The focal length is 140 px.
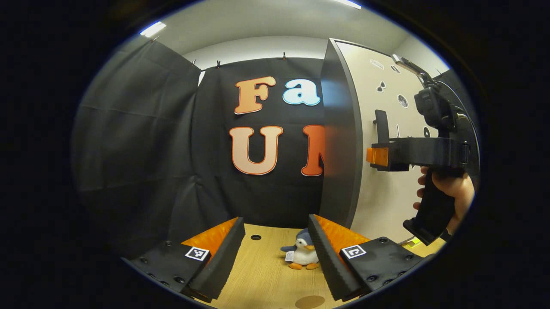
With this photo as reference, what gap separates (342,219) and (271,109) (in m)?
0.817

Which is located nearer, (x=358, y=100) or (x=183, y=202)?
(x=358, y=100)

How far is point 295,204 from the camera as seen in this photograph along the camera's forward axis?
2.841 ft

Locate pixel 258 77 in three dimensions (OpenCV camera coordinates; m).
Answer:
(-0.121, -0.686, 0.878)

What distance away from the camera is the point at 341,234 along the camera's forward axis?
0.092m

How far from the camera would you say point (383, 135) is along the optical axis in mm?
213

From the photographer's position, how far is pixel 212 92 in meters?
0.889

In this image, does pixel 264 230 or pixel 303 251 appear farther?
pixel 264 230

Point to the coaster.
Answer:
(310,301)

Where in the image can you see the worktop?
(261, 274)

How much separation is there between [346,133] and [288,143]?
525 mm

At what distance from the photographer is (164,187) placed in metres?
0.608

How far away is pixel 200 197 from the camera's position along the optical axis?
2.829 feet

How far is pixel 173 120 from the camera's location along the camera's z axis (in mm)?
687

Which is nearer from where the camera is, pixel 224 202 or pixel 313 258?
pixel 313 258

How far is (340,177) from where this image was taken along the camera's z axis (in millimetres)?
397

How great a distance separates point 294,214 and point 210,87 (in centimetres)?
126.7

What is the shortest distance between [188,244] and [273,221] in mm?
947

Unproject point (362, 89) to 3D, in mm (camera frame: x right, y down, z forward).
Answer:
(226, -196, 260)

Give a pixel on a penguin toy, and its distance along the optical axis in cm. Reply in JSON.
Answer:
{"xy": [303, 254], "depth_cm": 37.3}
